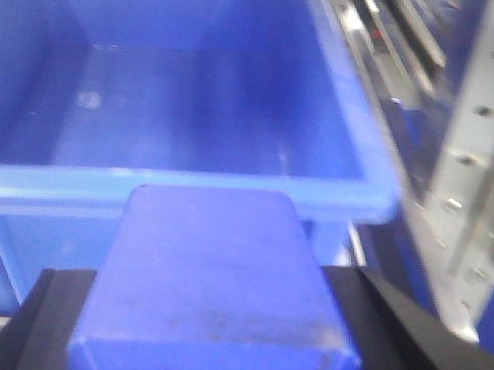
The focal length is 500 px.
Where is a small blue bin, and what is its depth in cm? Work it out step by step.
Position in the image: (210, 324)
Opposite edges: (85, 306), (335, 306)
Apparent size = 335 - 85 = 250 px
True size ≈ 3.6 cm
Distance from the camera = focal length × true size / apparent size = 500 × 3.6 / 250 = 7.2 cm
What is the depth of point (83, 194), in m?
0.28
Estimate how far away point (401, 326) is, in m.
0.08
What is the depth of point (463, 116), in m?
0.43
